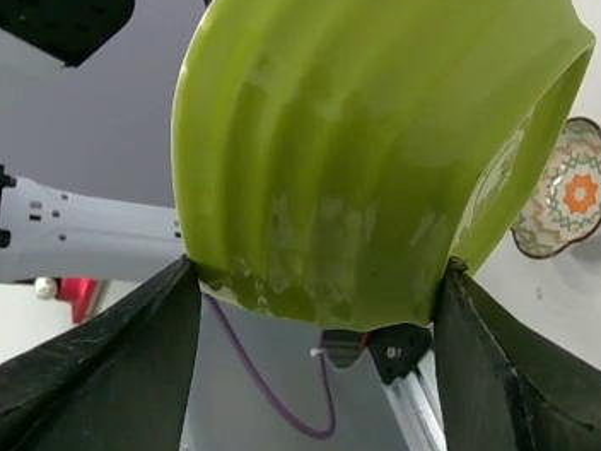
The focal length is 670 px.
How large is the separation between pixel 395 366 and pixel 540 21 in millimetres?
502

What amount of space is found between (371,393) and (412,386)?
0.202ft

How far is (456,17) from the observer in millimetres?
111

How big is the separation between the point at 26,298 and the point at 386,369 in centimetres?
116.7

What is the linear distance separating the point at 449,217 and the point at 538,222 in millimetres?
384

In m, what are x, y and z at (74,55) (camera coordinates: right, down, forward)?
(-0.107, -0.081, 0.320)

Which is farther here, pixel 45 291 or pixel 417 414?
pixel 45 291

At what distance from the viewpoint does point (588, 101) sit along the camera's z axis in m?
0.467

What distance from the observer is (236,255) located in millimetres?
130

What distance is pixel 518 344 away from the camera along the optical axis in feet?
0.314

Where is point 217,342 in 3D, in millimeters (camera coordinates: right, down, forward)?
(-117, 166, 978)

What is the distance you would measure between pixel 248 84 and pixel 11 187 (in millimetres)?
421

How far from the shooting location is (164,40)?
74.3 centimetres

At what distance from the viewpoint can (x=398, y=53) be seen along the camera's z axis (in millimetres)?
108

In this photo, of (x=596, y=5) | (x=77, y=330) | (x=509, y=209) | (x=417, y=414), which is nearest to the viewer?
(x=77, y=330)

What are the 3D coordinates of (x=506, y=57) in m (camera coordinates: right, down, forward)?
(0.036, -0.029, 0.114)

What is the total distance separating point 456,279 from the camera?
12.9 cm

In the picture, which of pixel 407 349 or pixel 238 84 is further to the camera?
pixel 407 349

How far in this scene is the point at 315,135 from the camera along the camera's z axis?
0.110 meters

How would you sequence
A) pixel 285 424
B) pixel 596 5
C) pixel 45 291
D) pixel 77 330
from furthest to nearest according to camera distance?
1. pixel 45 291
2. pixel 285 424
3. pixel 596 5
4. pixel 77 330

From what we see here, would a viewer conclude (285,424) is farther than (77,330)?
Yes

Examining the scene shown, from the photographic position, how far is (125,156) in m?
0.839
